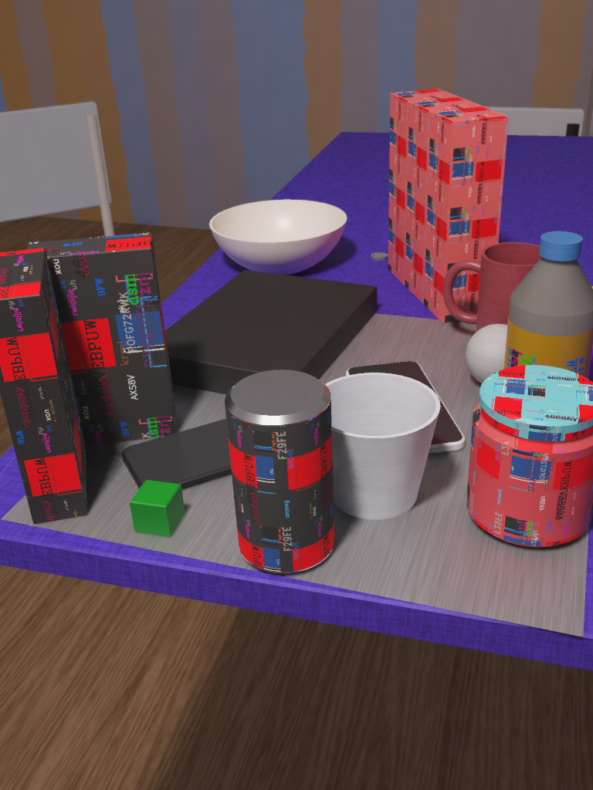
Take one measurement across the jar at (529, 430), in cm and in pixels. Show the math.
Physical size ≈ 12.3 cm
Edges: (529, 365), (529, 546)
Size in pixels = 546 - 365 = 181 px
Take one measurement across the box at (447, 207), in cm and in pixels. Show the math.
Physical size ≈ 24.2 cm
Edges: (446, 322), (449, 93)
Size in pixels = sqrt((449 - 446)^2 + (322 - 93)^2) = 229 px
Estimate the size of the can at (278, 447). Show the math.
Physical size ≈ 13.3 cm
Edges: (277, 369), (282, 573)
Size in pixels = sqrt((282 - 277)^2 + (573 - 369)^2) = 204 px
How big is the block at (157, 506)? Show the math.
Physical size ≈ 3.7 cm
Edges: (154, 533), (160, 481)
Size in pixels = sqrt((160 - 154)^2 + (533 - 481)^2) = 52 px
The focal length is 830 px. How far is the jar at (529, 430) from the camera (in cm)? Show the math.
Distance from the camera = focal length * physical size / size in pixels = 830 * 12.3 / 181 = 56.4 cm
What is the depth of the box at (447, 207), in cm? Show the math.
Distance from the camera = focal length * physical size / size in pixels = 830 * 24.2 / 229 = 87.7 cm
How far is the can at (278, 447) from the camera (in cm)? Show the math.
Distance from the camera = focal length * physical size / size in pixels = 830 * 13.3 / 204 = 54.1 cm
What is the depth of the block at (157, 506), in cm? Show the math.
Distance from the camera = focal length * physical size / size in pixels = 830 * 3.7 / 52 = 59.1 cm
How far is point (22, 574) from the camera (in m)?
1.855
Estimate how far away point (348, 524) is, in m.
0.587
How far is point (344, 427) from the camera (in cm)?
62.4
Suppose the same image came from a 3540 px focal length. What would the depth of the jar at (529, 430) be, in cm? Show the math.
Distance from the camera = focal length * physical size / size in pixels = 3540 * 12.3 / 181 = 240.6 cm
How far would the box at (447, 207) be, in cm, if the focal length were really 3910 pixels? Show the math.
Distance from the camera = focal length * physical size / size in pixels = 3910 * 24.2 / 229 = 413.2 cm
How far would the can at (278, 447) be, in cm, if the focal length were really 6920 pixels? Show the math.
Distance from the camera = focal length * physical size / size in pixels = 6920 * 13.3 / 204 = 451.2 cm
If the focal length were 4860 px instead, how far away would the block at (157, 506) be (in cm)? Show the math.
Distance from the camera = focal length * physical size / size in pixels = 4860 * 3.7 / 52 = 345.8 cm
